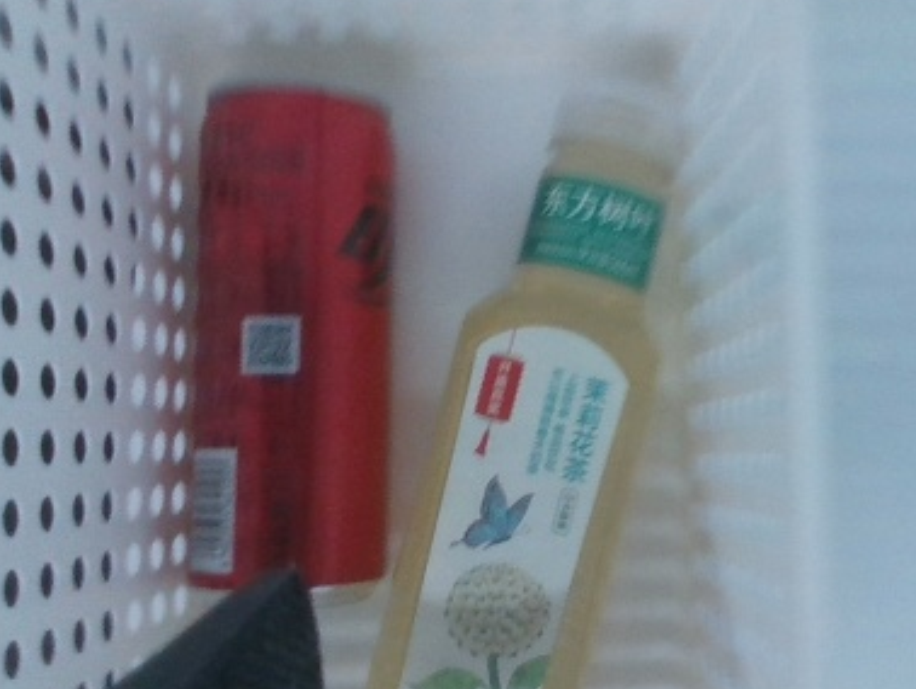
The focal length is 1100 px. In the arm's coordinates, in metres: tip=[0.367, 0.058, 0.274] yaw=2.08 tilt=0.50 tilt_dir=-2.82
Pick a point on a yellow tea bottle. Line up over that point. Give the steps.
Yellow tea bottle: pixel (536, 474)
Spot straight below the gripper: (583, 564)
Error right in the picture: about -0.012 m
Error up in the picture: about 0.024 m
Picture right, in the arm's axes = (cos(yaw), sin(yaw)) = (cos(2.08), sin(2.08)) = (-0.487, 0.873)
Picture up, in the arm's axes = (-sin(yaw), cos(yaw)) = (-0.873, -0.487)
Move = error right * picture right + error up * picture up = -0.012 * (-0.487, 0.873) + 0.024 * (-0.873, -0.487) = (-0.015, -0.022) m
New position = tip + move = (0.367, 0.058) + (-0.015, -0.022) = (0.352, 0.036) m
Length of the move = sqrt((-0.015)^2 + (-0.022)^2) = 0.027 m
Lined up already (within 0.02 m)? 0.027 >= 0.02, so no
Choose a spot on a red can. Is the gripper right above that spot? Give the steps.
Red can: pixel (294, 326)
Spot straight below the gripper: (583, 564)
Error right in the picture: about -0.078 m
Error up in the picture: about 0.068 m
Picture right, in the arm's axes = (cos(yaw), sin(yaw)) = (cos(2.08), sin(2.08)) = (-0.487, 0.873)
Picture up, in the arm's axes = (-sin(yaw), cos(yaw)) = (-0.873, -0.487)
Move = error right * picture right + error up * picture up = -0.078 * (-0.487, 0.873) + 0.068 * (-0.873, -0.487) = (-0.021, -0.101) m
New position = tip + move = (0.367, 0.058) + (-0.021, -0.101) = (0.346, -0.043) m
Length of the move = sqrt((-0.021)^2 + (-0.101)^2) = 0.103 m
Lined up (within 0.02 m)? 0.103 >= 0.02, so no
